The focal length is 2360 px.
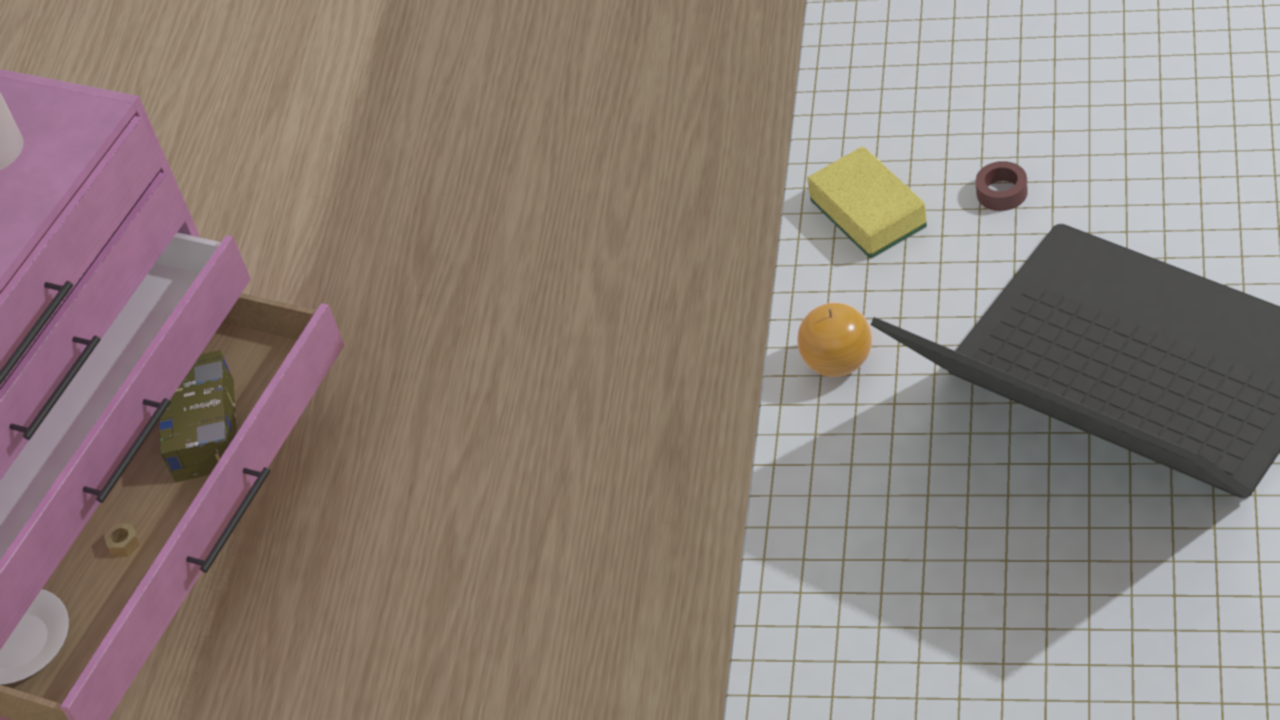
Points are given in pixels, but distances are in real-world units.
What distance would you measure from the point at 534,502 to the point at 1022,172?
1.114 meters

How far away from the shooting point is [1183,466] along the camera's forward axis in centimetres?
196.7

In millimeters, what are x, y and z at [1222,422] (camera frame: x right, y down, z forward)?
(507, 54, 2059)

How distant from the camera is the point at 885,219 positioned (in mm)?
2255

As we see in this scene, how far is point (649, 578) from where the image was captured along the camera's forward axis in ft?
10.128

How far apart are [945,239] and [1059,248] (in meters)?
0.112

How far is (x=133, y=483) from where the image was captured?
318.0 cm

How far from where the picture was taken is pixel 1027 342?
215.4cm

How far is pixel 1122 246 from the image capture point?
7.259ft

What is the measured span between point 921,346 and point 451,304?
5.200 ft

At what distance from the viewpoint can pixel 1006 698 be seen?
192.8 centimetres

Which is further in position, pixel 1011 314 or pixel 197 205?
pixel 197 205

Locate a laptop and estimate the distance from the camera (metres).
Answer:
[1131,357], 2.124 metres

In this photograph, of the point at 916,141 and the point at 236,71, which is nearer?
the point at 916,141

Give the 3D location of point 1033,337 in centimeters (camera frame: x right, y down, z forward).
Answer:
(35.9, -2.1, 215.8)

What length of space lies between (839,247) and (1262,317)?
40.6 centimetres

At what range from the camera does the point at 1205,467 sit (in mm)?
1877

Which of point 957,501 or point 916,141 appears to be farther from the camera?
point 916,141
